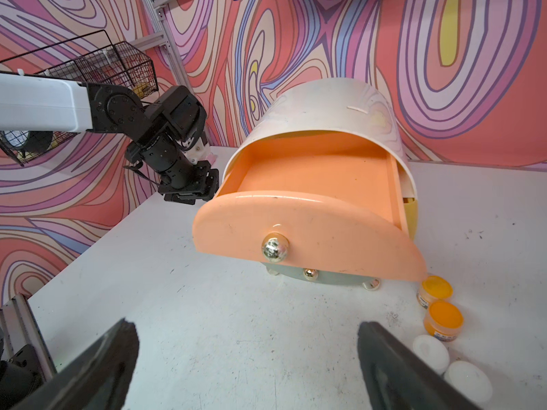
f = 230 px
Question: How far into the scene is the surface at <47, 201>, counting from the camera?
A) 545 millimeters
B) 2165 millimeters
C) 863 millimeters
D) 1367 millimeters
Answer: A)

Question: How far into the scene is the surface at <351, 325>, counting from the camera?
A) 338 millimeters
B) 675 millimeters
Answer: A)

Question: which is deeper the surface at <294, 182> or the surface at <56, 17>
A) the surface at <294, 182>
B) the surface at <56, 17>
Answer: B)

